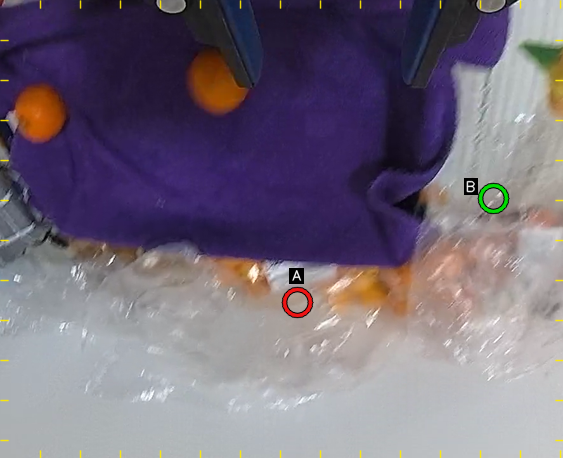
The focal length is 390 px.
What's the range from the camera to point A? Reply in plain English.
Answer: 325 mm from the camera.
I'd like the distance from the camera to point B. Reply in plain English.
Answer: Somewhere near 263 mm.
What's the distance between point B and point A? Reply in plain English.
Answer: Around 178 mm, point to point.
